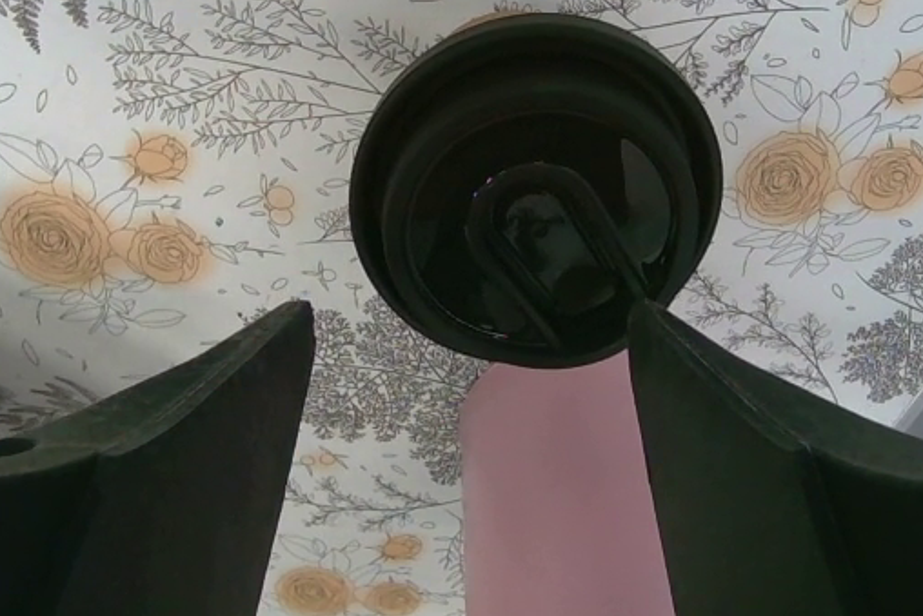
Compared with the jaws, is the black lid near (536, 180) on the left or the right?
Right.
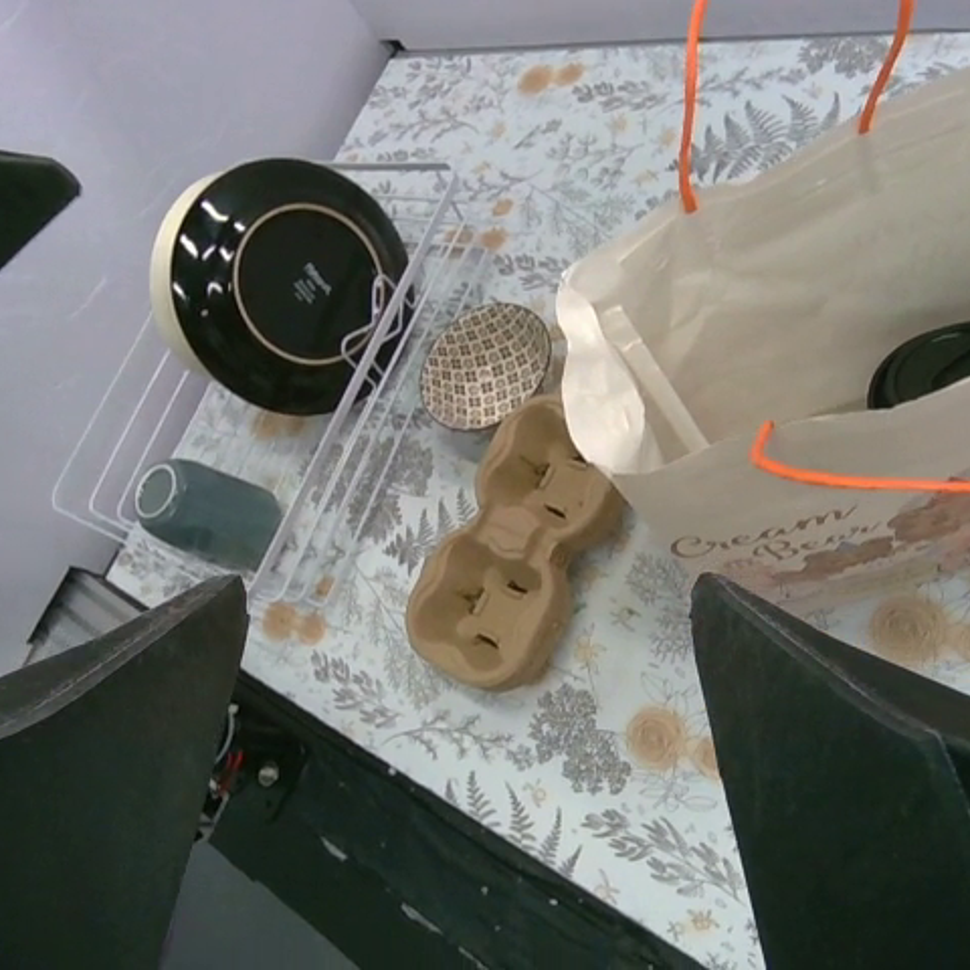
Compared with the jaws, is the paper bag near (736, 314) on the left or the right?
Right.
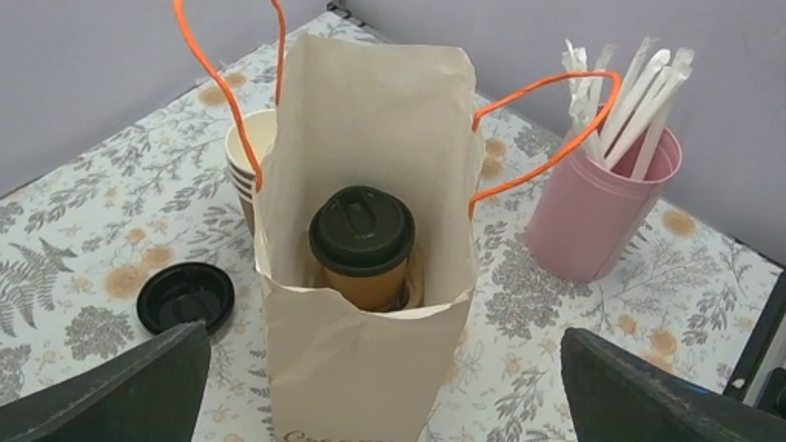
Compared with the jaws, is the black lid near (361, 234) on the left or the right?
Left.
